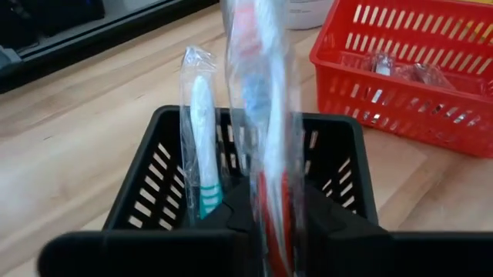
- Is the black bin near (149, 205) sitting left or right of the fingertips?
= left
- For alignment with the toothbrush near (202, 115), is a left correction of the hand required? Answer yes or no.
= Yes
- Operator here: in the gripper camera, should I jog up or down to aim at the toothbrush near (202, 115)?
= up
- How far forward is the black bin near (149, 205), measured from the fingertips along where the gripper points, in meters?
= 0.015
- Looking down the gripper's axis, how far ahead of the tips is the toothbrush near (202, 115), in meters?
= 0.025
